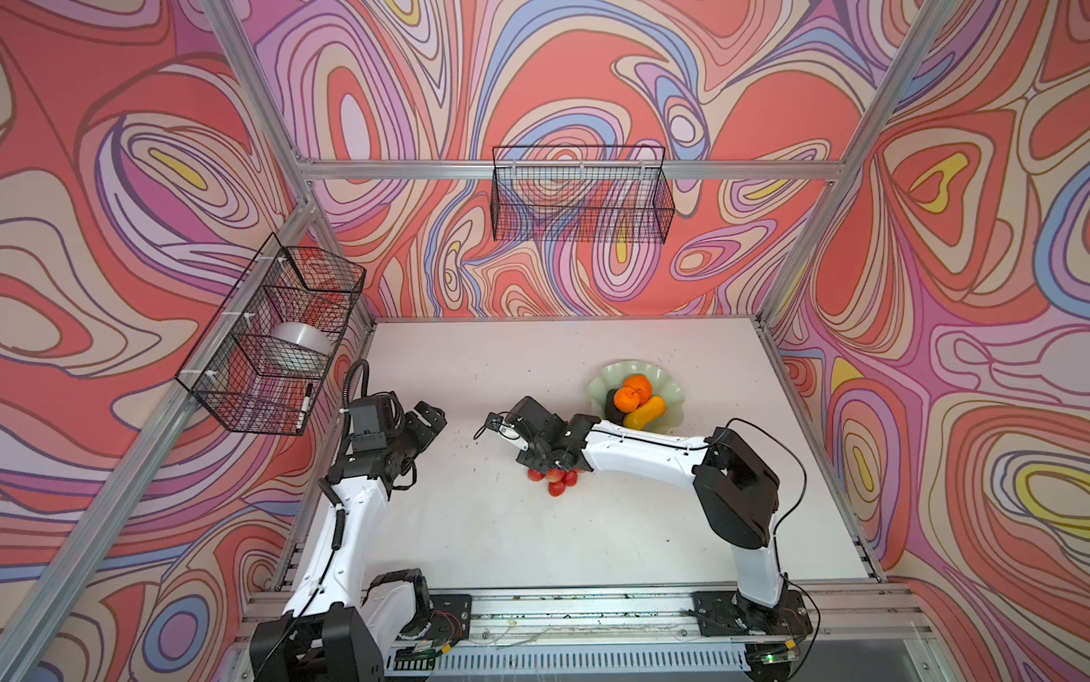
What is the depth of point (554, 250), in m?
1.11
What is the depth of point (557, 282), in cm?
119.1
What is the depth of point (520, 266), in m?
1.15
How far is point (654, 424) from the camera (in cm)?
99.2
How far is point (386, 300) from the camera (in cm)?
122.4
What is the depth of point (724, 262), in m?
1.15
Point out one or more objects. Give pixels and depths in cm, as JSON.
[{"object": "large fake orange", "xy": [641, 383], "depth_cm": 102.5}]
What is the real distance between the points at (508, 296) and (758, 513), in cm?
89.3
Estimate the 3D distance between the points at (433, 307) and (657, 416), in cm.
71.8
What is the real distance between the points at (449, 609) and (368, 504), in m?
0.36
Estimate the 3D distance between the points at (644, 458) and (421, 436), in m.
0.40
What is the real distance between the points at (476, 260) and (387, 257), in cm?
23.5
